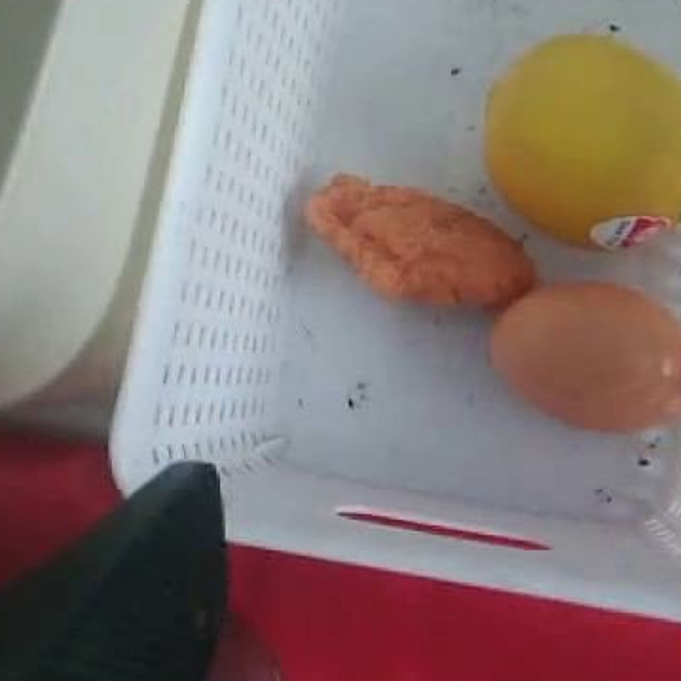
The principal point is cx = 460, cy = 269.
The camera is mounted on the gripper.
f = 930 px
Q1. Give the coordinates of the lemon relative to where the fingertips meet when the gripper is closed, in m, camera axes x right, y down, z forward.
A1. (0.035, -0.069, 0.126)

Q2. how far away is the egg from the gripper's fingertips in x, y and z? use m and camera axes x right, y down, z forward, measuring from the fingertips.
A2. (0.035, -0.011, 0.133)

